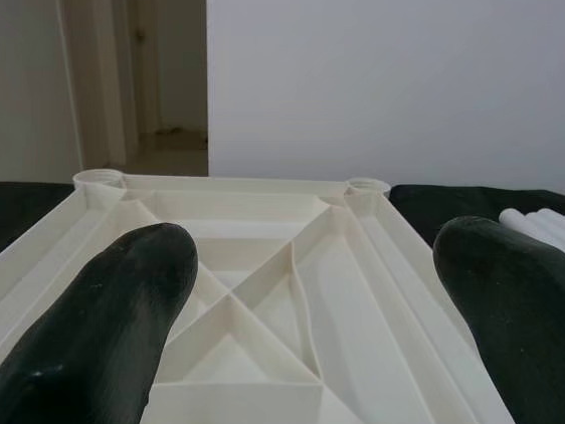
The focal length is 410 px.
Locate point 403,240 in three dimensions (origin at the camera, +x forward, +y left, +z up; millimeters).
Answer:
(387, -115, -27)

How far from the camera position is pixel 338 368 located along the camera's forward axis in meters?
0.246

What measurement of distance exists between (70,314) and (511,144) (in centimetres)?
65.4

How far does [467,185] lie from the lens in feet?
1.998

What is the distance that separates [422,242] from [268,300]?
0.157 m

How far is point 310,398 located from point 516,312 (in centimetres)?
16.8

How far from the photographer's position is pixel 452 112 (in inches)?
22.35

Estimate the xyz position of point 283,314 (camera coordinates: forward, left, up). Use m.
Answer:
(0.289, -0.001, -0.073)

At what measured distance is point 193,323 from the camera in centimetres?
25.4

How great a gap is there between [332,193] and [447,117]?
22.0cm

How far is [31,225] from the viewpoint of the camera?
41.0 cm

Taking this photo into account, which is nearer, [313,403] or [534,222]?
[313,403]

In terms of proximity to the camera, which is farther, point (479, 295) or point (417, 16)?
point (417, 16)

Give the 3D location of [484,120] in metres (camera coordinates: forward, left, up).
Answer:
(0.575, -0.285, 0.130)

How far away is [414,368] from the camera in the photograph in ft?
0.802

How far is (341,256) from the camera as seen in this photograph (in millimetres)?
383

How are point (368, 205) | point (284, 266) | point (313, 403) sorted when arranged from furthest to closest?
point (368, 205) > point (284, 266) > point (313, 403)

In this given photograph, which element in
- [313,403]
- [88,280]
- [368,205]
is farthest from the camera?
[368,205]

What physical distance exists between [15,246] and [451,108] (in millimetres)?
536

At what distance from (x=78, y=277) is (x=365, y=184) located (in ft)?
1.559

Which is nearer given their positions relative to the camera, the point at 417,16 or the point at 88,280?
the point at 88,280

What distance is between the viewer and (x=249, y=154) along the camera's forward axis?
57.1 cm

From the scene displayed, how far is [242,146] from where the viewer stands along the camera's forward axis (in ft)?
1.857
